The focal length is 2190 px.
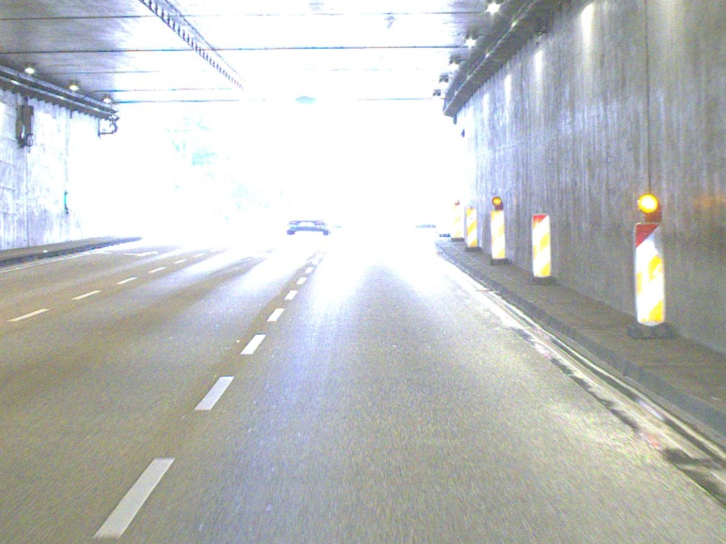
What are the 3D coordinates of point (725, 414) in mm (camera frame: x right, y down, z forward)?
(2439, 952, 14743)

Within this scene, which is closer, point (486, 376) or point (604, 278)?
point (486, 376)

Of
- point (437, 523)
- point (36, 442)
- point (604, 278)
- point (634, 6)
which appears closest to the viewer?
point (437, 523)

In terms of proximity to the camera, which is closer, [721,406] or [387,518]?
[387,518]

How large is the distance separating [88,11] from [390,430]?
28997mm

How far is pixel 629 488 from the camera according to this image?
38.5 feet

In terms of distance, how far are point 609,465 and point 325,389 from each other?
16.6ft

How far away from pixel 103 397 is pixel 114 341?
21.8 ft

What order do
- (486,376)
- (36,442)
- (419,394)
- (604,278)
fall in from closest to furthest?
(36,442)
(419,394)
(486,376)
(604,278)

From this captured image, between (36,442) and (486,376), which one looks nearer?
(36,442)

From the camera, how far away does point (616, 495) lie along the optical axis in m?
11.5

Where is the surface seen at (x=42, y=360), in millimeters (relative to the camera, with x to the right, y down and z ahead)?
(-2934, 800, 20102)

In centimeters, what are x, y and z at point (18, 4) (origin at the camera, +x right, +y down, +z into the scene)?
(-637, -493, 4047)

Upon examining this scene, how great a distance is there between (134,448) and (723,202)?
9.09 metres

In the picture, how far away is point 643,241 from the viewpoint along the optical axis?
27.2m

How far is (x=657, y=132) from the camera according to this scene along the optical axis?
25.8 metres

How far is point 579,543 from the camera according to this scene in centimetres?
990

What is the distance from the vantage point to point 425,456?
1326 centimetres

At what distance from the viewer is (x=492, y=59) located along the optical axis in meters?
57.3

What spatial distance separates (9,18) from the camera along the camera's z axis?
4380 centimetres

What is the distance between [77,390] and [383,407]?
2639 mm

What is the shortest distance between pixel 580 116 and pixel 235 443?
22.3 metres

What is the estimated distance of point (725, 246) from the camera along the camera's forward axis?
819 inches
